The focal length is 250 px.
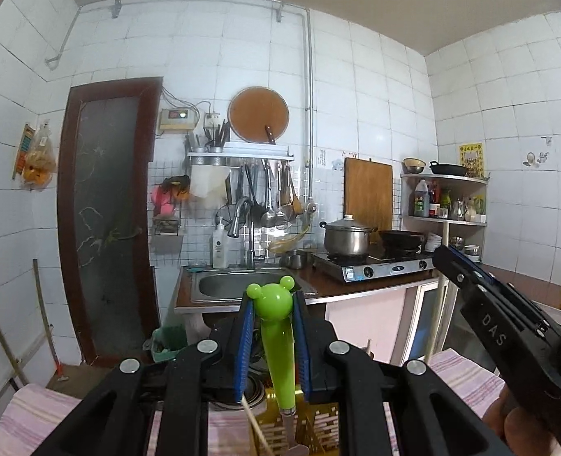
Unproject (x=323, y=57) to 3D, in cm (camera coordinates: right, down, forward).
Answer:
(31.7, -124.1, 152.6)

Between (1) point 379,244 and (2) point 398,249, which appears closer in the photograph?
(2) point 398,249

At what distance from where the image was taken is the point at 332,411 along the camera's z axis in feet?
0.88

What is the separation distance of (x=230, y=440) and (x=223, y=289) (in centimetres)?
78.5

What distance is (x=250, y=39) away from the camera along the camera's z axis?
135.5 centimetres

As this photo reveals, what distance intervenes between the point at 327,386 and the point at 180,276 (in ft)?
4.33

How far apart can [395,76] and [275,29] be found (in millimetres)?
1083

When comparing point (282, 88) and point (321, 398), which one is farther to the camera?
point (282, 88)

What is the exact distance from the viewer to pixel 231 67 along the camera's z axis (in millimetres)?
1345

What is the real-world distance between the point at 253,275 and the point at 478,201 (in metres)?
1.76

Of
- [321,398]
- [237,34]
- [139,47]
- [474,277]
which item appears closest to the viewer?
[321,398]

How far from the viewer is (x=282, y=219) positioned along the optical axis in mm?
1455

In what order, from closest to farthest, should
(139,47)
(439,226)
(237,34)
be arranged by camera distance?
(139,47) < (237,34) < (439,226)

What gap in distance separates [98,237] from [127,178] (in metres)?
0.40

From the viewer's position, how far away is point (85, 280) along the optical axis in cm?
120.9

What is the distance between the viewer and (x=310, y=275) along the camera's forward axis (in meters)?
1.32

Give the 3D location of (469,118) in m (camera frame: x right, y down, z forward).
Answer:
(1.611, -0.947, 1.573)

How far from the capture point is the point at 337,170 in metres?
1.63

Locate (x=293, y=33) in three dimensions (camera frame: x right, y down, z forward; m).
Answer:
(0.109, -1.406, 1.443)

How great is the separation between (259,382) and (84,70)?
215.2 centimetres

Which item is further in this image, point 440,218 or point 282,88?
point 440,218

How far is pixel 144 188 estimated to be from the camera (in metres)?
1.28

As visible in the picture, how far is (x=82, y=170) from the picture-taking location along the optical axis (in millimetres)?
1145
